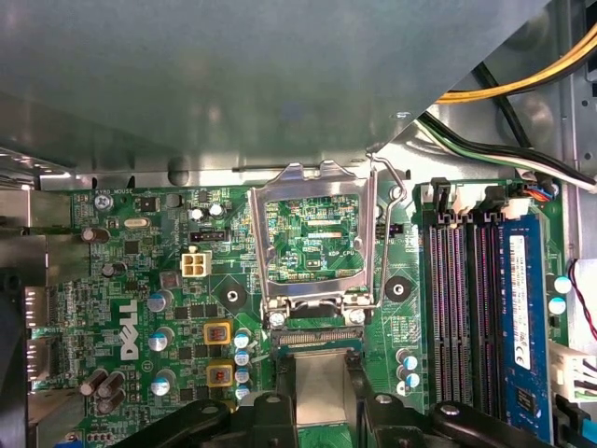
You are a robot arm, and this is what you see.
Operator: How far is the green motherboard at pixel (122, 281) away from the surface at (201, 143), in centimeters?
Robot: 8.0
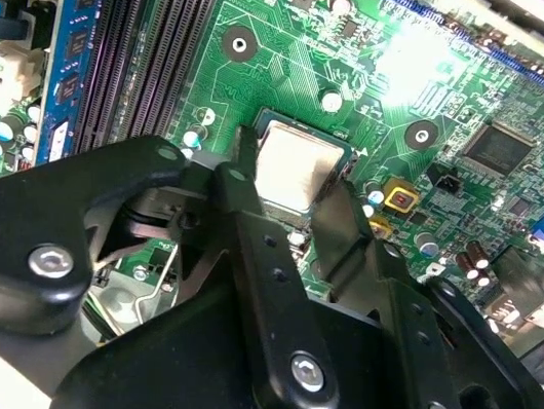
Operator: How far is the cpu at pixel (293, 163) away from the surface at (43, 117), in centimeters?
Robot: 8.5
